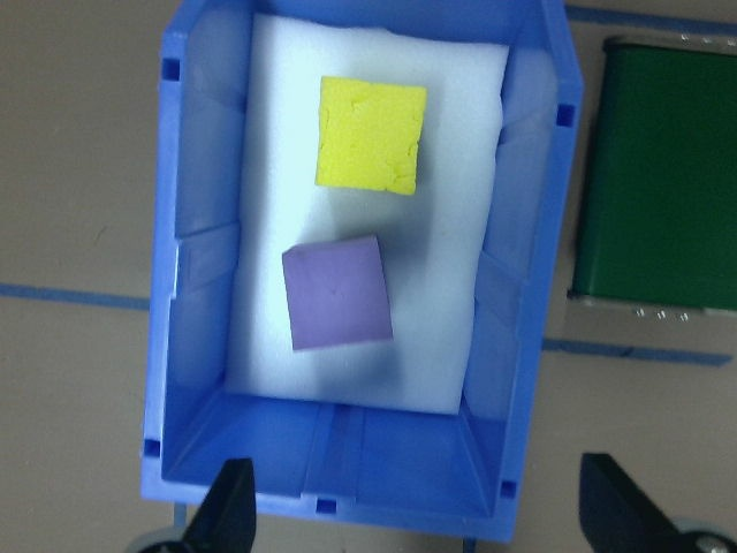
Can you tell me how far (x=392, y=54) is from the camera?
353 millimetres

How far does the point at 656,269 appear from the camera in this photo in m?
0.329

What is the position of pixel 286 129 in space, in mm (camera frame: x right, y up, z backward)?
(-59, 99, -359)

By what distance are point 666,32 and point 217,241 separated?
343 mm

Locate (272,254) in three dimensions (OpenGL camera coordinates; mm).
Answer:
(-70, 16, -370)

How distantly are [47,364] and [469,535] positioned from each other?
34.7cm

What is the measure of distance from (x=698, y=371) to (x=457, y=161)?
0.253m

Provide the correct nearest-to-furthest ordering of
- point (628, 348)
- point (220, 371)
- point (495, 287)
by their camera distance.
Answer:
point (495, 287)
point (220, 371)
point (628, 348)

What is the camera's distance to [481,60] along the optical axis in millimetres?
353

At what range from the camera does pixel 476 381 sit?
0.351 m

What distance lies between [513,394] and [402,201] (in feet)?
0.502

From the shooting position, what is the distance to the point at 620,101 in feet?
1.046

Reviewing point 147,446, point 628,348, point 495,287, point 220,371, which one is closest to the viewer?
point 147,446

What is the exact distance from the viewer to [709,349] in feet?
1.345

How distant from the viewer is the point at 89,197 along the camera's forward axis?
402 millimetres

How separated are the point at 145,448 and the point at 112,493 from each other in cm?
20.6

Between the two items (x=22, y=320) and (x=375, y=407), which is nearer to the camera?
(x=375, y=407)

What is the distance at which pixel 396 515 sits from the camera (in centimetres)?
28.4

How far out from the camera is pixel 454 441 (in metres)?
0.360

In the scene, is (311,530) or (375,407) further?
(311,530)

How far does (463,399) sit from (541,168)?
7.36 inches

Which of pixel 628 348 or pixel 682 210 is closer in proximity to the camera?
pixel 682 210

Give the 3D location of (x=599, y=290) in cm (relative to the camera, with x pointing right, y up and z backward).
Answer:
(14.1, -0.9, -33.2)
